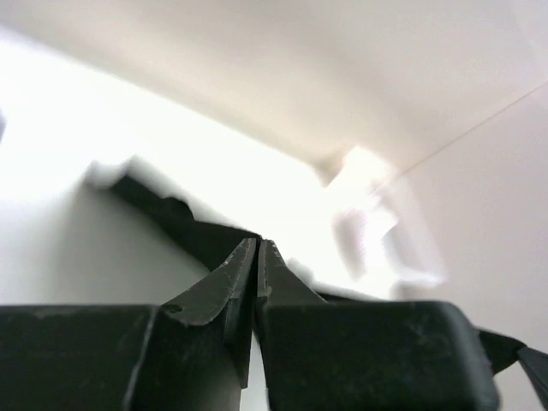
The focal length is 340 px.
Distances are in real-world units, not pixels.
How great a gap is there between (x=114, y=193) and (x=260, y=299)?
505 millimetres

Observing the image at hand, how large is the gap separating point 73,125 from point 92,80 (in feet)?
0.333

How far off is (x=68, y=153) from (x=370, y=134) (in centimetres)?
64.6

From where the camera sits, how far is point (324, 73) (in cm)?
64.9

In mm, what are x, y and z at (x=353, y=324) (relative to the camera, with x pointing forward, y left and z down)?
(32, -8, 11)

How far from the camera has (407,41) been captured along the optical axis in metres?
0.617

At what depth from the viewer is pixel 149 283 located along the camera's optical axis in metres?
0.477

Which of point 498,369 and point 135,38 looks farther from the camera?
point 135,38

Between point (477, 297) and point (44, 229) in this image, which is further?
point (477, 297)

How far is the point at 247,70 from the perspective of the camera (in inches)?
24.41

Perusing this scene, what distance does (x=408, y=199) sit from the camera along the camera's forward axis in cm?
96.8

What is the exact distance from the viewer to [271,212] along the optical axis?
787 millimetres

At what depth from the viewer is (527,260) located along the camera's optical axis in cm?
71.5

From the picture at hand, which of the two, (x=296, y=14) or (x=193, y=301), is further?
(x=296, y=14)

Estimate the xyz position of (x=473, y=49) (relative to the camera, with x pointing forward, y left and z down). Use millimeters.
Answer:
(650, -407, -317)

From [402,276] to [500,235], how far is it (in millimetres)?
249

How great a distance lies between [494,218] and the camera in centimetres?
78.3
